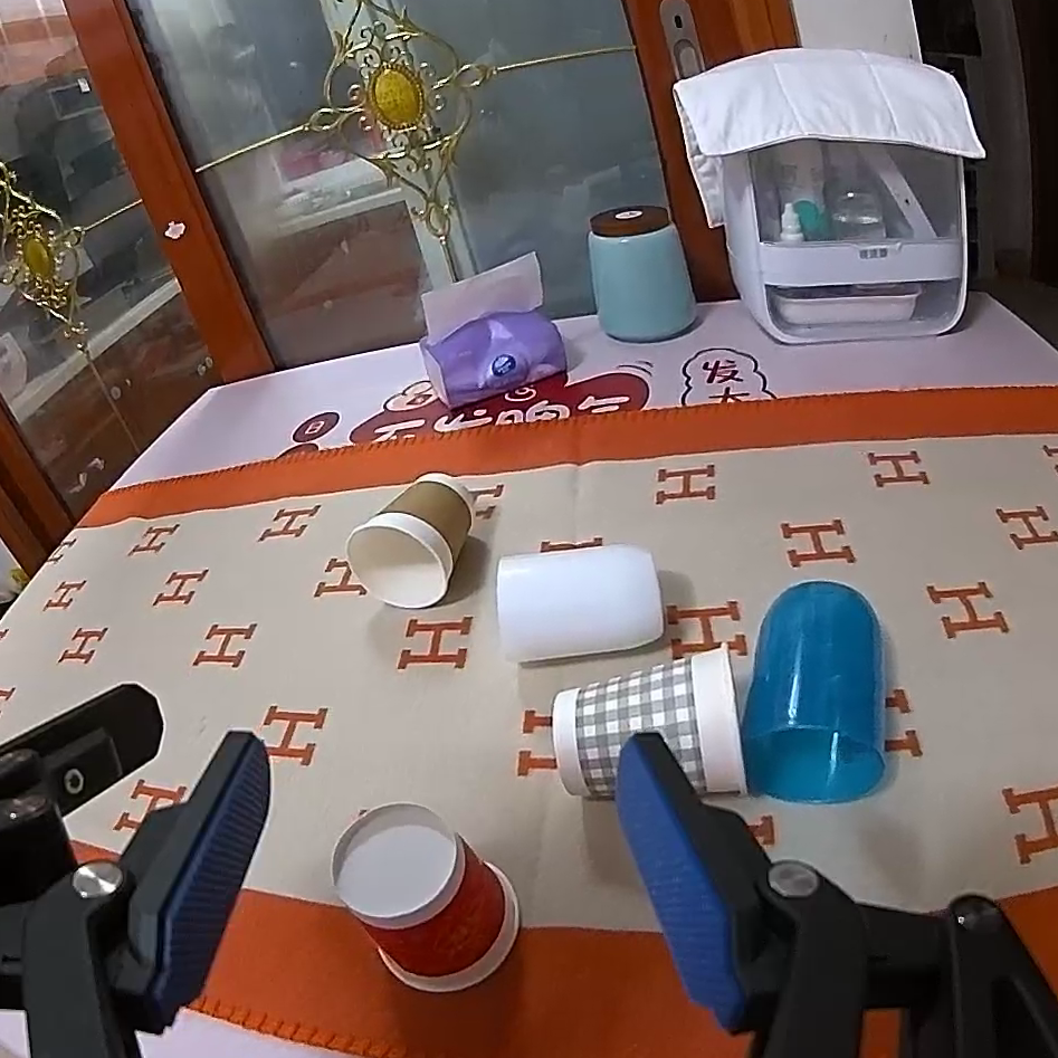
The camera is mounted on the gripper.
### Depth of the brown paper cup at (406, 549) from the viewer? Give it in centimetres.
Around 46.0 centimetres.

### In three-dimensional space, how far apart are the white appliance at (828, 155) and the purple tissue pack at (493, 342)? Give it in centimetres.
Around 40.2 centimetres.

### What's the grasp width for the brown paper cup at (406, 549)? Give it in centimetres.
Around 6.7 centimetres.

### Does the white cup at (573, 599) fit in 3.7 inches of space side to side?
Yes.

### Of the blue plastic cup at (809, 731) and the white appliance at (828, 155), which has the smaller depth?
The blue plastic cup.

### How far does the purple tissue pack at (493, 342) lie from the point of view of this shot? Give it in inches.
Around 26.6 inches.

